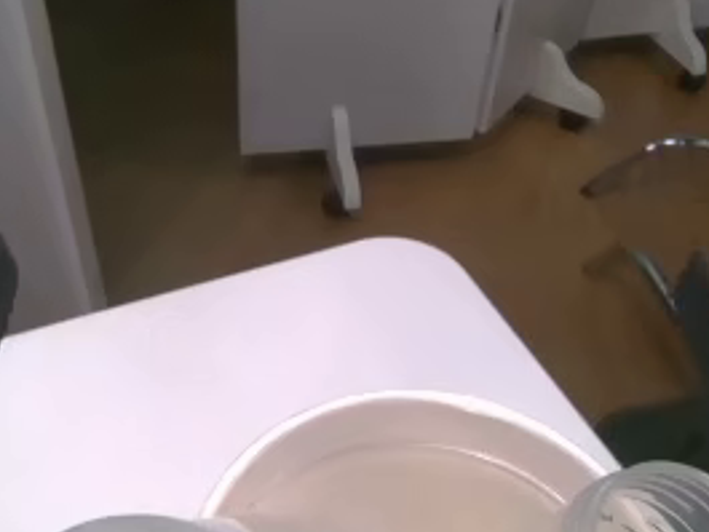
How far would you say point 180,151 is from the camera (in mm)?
1520

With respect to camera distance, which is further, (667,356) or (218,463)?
(667,356)

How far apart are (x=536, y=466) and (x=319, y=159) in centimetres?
140.3

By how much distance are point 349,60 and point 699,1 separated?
82.9 cm

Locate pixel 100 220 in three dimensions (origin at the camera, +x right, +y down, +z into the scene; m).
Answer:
(-0.413, -0.073, 1.382)

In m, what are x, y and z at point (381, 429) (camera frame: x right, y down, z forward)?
(0.004, 0.028, 0.151)

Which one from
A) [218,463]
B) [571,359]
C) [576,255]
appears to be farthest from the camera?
[576,255]

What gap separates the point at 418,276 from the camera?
1.013ft

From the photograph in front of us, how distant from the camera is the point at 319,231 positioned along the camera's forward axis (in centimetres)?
139.8

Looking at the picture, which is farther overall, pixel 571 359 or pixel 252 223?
pixel 252 223

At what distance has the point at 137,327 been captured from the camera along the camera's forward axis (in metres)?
0.279

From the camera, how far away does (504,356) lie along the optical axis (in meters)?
0.283

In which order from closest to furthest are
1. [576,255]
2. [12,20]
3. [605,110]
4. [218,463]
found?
[218,463]
[12,20]
[576,255]
[605,110]

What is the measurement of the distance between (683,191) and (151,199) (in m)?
0.881

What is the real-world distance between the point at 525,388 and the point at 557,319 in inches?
40.23

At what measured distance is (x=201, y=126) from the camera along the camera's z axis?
5.168 feet

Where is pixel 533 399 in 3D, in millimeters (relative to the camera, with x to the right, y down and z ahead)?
(54, 41, 271)

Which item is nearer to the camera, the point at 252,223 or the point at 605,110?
the point at 252,223

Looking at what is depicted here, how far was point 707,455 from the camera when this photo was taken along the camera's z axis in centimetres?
91.3

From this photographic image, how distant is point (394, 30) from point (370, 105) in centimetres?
12.9

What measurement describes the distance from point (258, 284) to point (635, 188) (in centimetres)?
129.6

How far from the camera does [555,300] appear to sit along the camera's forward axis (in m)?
1.294

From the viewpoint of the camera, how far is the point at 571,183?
1.493 metres
